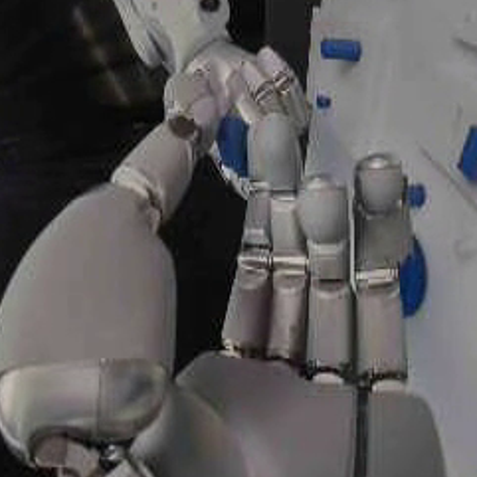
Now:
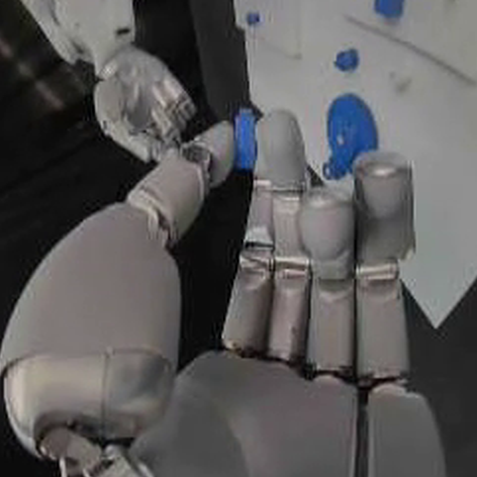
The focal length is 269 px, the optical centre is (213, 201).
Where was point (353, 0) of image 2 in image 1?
[434, 136]
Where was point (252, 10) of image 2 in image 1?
[324, 94]
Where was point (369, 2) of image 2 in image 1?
[453, 149]
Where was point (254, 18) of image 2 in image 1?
[325, 102]
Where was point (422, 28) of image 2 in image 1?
out of view
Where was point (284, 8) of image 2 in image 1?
[358, 108]
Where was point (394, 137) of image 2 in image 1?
[439, 302]
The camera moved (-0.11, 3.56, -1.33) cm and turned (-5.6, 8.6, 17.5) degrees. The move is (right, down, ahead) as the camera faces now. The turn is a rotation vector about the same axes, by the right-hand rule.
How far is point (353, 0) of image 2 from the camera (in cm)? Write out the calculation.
Match in image 1: (434, 136)
Lens distortion: too large to triangulate
Depth by eye ≈ 17.0 cm
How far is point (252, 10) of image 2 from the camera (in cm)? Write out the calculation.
Match in image 1: (324, 94)
Lens distortion: too large to triangulate
Depth by eye ≈ 31.8 cm
